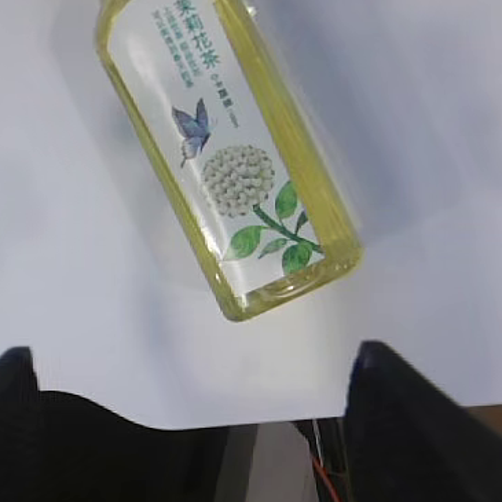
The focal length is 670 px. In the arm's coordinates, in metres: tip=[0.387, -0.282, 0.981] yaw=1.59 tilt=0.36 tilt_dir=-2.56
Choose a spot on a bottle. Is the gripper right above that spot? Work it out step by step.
Bottle: at (222, 145)
Going straight down, the gripper lands at: (252, 249)
Offset right in the image ≈ -0.011 m
Offset up in the image ≈ 0.038 m
Image right, in the arm's axes = (cos(yaw), sin(yaw)) = (cos(1.59), sin(1.59)) = (-0.019, 1.000)
Image up, in the arm's axes = (-sin(yaw), cos(yaw)) = (-1.000, -0.019)
Move = offset right × image right + offset up × image up = -0.011 × (-0.019, 1.000) + 0.038 × (-1.000, -0.019) = (-0.038, -0.012) m
Goal = tip + move = (0.387, -0.282) + (-0.038, -0.012) = (0.349, -0.294) m
Length of the move = √((-0.038)² + (-0.012)²) = 0.040 m
Lined up (within 0.02 m)? 0.040 ≥ 0.02, so no
